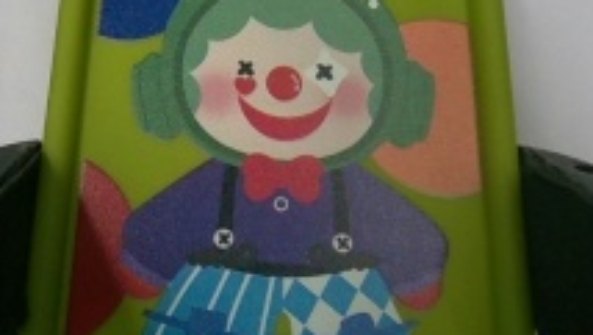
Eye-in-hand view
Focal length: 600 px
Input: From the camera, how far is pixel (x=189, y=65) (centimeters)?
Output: 8.3 cm or so.
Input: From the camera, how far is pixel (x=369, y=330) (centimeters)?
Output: 7.8 cm or so.
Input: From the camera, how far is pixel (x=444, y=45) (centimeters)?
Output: 8.6 cm or so.
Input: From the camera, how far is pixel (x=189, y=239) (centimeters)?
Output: 7.8 cm or so.
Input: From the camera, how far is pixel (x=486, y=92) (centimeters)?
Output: 8.5 cm or so.
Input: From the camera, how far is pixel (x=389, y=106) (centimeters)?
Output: 8.4 cm or so.
